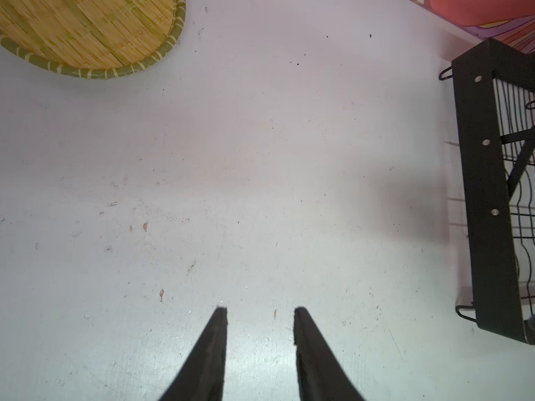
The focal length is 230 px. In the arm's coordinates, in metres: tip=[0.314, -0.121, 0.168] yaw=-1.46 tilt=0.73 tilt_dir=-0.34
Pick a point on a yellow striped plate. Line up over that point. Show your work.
Yellow striped plate: pixel (83, 28)
Going straight down, the gripper lands at: (206, 270)
Error right in the image ≈ -0.125 m
Error up in the image ≈ 0.215 m
Image right, in the arm's axes = (cos(yaw), sin(yaw)) = (cos(-1.46), sin(-1.46)) = (0.111, -0.994)
Image up, in the arm's axes = (-sin(yaw), cos(yaw)) = (0.994, 0.111)
Move = error right × image right + error up × image up = -0.125 × (0.111, -0.994) + 0.215 × (0.994, 0.111) = (0.200, 0.148) m
Target = tip + move = (0.314, -0.121) + (0.200, 0.148) = (0.514, 0.027) m
Length of the move = √(0.200² + 0.148²) = 0.249 m
Already lined up (within 0.02 m)? 0.249 ≥ 0.02, so no
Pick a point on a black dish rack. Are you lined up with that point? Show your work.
Black dish rack: pixel (492, 190)
Going straight down, the gripper lands at: (206, 270)
Error right in the image ≈ 0.376 m
Error up in the image ≈ 0.091 m
Image right, in the arm's axes = (cos(yaw), sin(yaw)) = (cos(-1.46), sin(-1.46)) = (0.111, -0.994)
Image up, in the arm's axes = (-sin(yaw), cos(yaw)) = (0.994, 0.111)
Move = error right × image right + error up × image up = 0.376 × (0.111, -0.994) + 0.091 × (0.994, 0.111) = (0.132, -0.364) m
Target = tip + move = (0.314, -0.121) + (0.132, -0.364) = (0.446, -0.485) m
Length of the move = √(0.132² + (-0.364)²) = 0.387 m
Lined up (within 0.02 m)? 0.387 ≥ 0.02, so no
